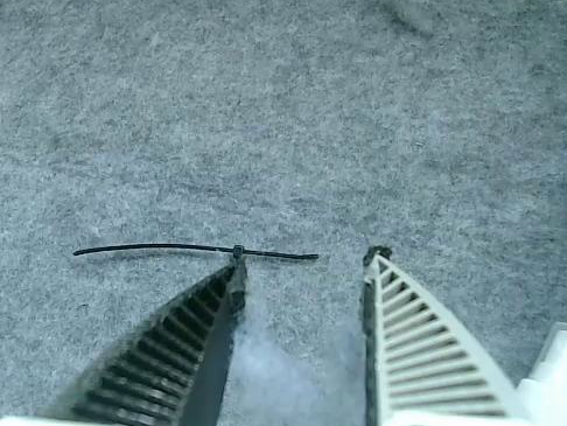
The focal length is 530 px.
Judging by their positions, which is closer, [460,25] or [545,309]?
[545,309]

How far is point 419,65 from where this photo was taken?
249 millimetres

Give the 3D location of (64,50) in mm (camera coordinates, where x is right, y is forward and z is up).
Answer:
(-121, 284, 89)

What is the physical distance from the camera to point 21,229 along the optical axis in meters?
0.251

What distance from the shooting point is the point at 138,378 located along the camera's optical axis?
0.093 meters

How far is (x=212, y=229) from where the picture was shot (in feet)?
0.775

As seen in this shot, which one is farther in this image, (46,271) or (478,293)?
(46,271)

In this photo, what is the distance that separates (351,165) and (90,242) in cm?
12.6

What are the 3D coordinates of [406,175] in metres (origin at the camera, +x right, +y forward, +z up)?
(0.054, 0.232, 0.016)

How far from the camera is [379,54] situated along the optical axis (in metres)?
0.254

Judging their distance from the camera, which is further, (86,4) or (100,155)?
(86,4)

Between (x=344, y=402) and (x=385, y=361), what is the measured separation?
0.120m

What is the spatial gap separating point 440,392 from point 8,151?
25.4 centimetres

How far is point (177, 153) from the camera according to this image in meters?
0.252

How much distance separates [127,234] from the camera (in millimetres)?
242

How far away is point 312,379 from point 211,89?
146mm

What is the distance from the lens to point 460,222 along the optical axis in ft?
0.728
